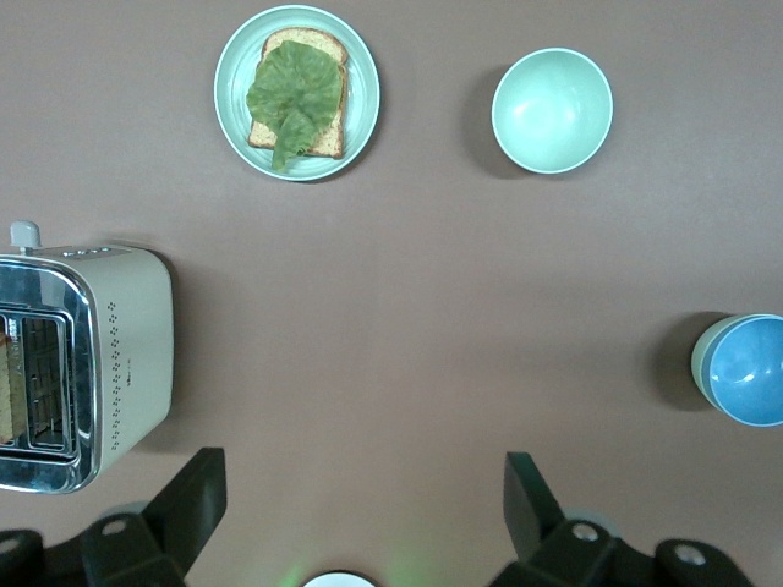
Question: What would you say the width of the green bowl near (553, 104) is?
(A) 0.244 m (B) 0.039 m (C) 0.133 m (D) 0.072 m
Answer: (C) 0.133 m

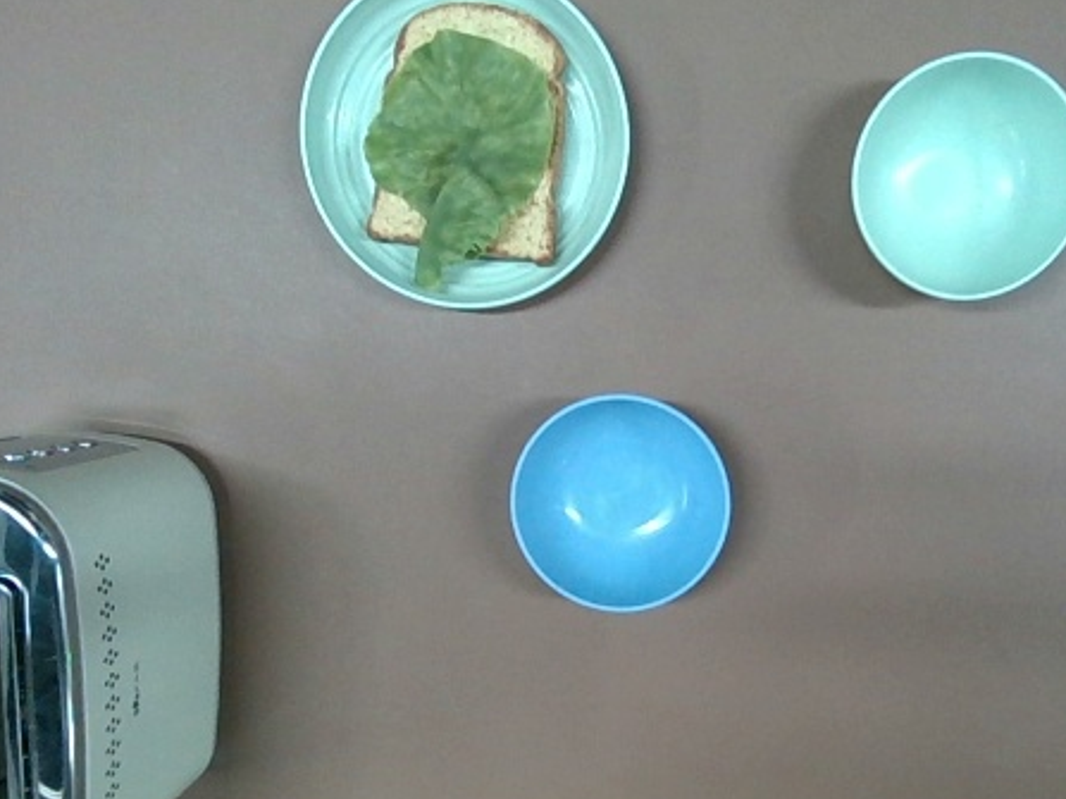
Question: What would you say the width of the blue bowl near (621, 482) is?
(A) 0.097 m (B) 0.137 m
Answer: (B) 0.137 m

